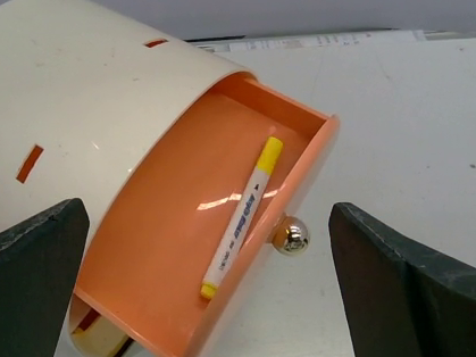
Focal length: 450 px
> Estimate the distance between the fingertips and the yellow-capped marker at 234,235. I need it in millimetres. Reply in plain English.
The Euclidean distance from the gripper fingertips to the yellow-capped marker at 234,235 is 138 mm.
